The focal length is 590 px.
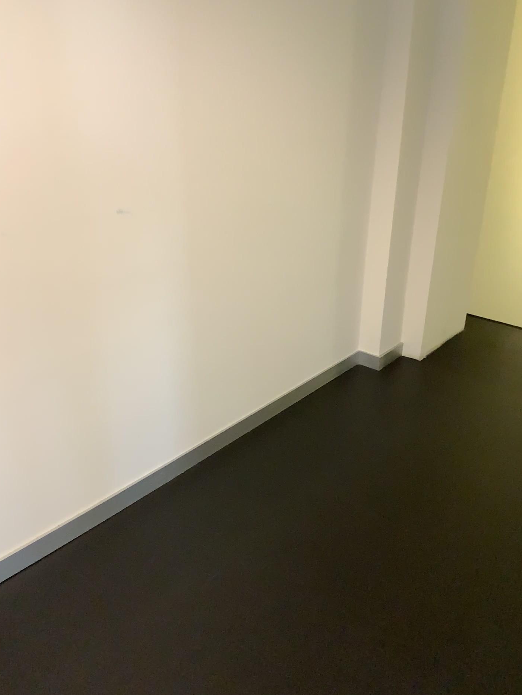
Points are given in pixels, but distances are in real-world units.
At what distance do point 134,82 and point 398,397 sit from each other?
1.91 metres

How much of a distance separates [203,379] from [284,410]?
59 centimetres

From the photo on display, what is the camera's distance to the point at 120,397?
2045mm

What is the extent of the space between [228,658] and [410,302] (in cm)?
212

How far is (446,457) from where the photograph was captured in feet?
8.16

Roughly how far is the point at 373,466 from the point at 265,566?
71 cm

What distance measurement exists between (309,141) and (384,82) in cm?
54

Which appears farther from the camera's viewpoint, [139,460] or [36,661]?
[139,460]

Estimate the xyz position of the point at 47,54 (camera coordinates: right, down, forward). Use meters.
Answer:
(-0.55, -0.75, 1.53)

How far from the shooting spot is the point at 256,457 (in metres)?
2.48

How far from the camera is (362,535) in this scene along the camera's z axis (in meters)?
2.06

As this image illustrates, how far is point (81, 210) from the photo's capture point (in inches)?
68.1

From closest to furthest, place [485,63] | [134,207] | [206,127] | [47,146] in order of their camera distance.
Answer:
1. [47,146]
2. [134,207]
3. [206,127]
4. [485,63]

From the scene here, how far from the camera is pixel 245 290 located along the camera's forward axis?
7.88 ft

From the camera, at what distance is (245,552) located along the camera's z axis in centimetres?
199

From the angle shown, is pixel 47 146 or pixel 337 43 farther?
pixel 337 43

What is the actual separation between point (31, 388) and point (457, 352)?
2.52 meters

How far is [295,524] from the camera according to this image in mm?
2113

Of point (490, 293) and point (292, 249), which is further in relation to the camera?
point (490, 293)

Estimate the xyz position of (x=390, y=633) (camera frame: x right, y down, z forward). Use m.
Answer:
(0.37, 0.82, 1.70)

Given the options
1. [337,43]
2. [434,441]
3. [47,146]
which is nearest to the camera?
[47,146]

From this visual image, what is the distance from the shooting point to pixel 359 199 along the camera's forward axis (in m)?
2.85

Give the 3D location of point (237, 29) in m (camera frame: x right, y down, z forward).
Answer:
(-0.08, -1.07, 1.99)
